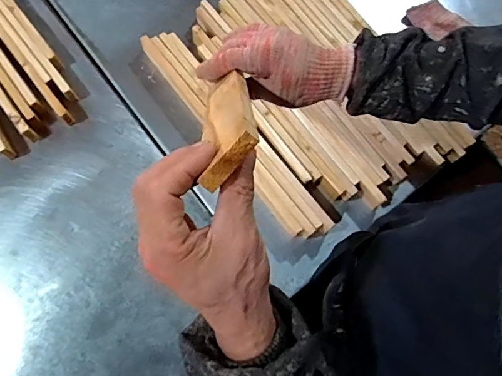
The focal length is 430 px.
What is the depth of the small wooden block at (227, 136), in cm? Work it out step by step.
Endpoints: (231, 72), (221, 186)
Actual span ≈ 9.9 cm
Span in pixels = √((231 − 221)² + (186 − 72)²) = 114 px
Depth = focal length × actual span / span in pixels = 430 × 9.9 / 114 = 37.3 cm
